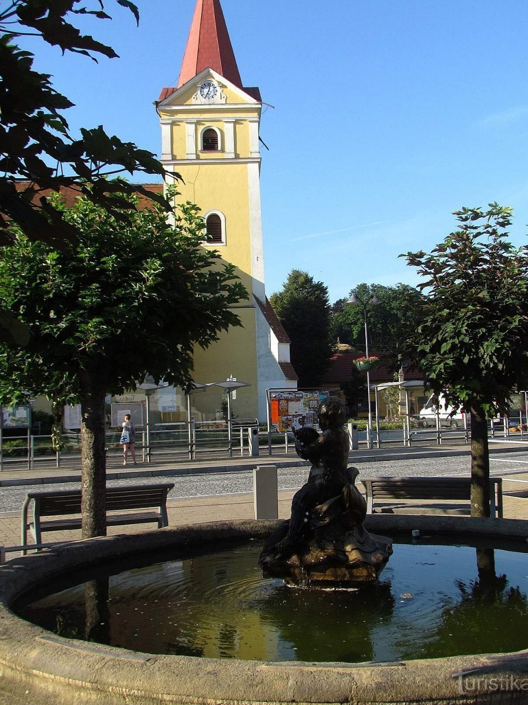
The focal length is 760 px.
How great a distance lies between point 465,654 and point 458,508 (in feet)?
18.9

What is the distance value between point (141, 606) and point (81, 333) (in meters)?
3.18

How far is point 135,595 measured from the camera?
5.54m

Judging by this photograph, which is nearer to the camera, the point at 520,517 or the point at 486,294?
the point at 486,294

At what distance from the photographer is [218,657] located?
13.9 ft

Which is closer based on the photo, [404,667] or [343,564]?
[404,667]

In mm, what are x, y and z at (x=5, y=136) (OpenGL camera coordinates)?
(-958, 801, -2844)

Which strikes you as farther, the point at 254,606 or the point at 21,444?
the point at 21,444

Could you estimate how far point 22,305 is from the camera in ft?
25.5

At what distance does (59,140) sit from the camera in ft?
9.91

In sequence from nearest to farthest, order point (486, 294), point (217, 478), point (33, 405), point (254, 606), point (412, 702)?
1. point (412, 702)
2. point (254, 606)
3. point (486, 294)
4. point (217, 478)
5. point (33, 405)

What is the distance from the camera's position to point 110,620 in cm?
496

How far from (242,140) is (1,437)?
25807 millimetres

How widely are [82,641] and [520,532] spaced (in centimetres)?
424

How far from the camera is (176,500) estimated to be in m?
15.5

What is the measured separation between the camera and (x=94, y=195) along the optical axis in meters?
3.06

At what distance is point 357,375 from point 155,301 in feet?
173

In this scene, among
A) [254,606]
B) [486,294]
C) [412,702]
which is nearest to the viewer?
[412,702]

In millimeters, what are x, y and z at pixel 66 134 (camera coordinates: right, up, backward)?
(-806, 888, -3119)

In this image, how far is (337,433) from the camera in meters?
5.80

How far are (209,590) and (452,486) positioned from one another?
480 centimetres

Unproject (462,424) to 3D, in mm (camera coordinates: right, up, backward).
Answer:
(11356, -4129, -43316)

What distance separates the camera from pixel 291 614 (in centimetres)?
494
